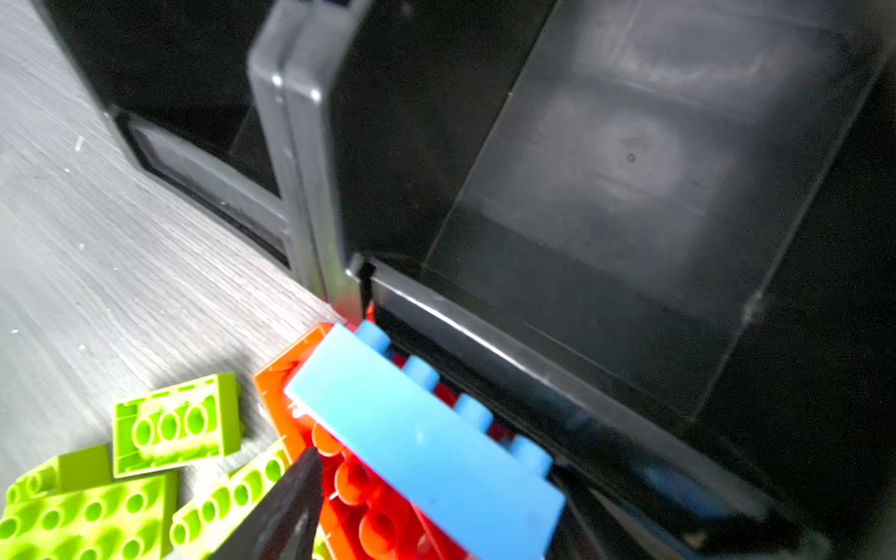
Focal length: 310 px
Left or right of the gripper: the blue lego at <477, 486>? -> right
